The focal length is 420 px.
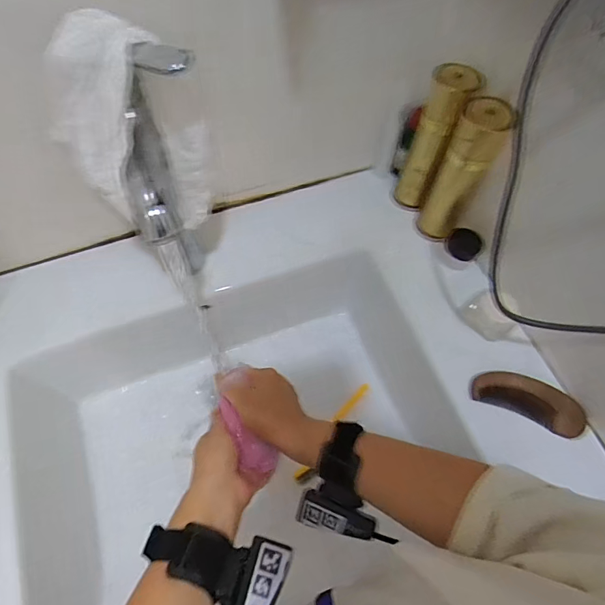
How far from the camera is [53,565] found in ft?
1.378

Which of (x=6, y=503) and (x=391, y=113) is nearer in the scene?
(x=6, y=503)

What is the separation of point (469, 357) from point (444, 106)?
0.945 ft

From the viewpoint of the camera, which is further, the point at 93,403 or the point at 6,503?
the point at 93,403

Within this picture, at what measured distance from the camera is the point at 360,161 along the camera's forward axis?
0.590m

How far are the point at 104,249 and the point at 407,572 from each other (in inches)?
20.21

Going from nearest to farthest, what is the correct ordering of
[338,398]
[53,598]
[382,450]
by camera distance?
1. [382,450]
2. [53,598]
3. [338,398]

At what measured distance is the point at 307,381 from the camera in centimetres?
64.2

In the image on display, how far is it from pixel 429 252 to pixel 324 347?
0.686ft

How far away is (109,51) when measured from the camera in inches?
10.49

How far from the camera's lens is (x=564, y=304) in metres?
0.500

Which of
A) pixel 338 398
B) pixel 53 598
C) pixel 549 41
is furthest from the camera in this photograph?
pixel 338 398

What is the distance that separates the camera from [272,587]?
30.3cm

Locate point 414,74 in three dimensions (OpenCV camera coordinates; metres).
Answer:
(0.136, -0.275, 0.503)

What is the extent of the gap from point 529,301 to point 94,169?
0.537 meters

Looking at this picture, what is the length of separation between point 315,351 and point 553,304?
12.80 inches

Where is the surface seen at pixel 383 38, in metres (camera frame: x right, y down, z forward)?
(0.096, -0.311, 0.491)

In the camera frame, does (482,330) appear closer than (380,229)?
Yes

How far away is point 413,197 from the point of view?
22.70 inches

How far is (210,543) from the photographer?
0.310 m

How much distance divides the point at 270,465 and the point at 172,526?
0.381 ft

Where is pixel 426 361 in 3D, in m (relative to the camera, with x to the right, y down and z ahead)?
(0.148, 0.071, 0.498)

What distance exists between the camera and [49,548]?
1.393 feet
